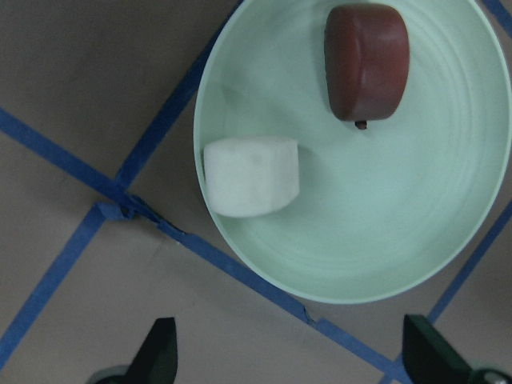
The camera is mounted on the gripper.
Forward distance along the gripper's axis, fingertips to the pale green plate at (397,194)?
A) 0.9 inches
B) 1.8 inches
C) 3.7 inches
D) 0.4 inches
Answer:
C
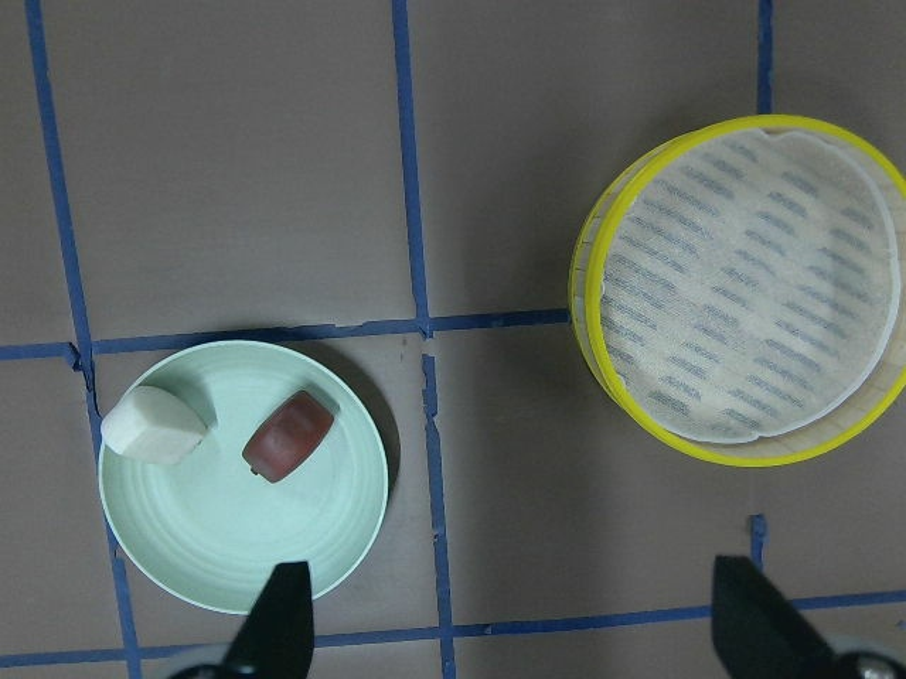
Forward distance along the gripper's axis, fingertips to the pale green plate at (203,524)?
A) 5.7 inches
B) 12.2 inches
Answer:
B
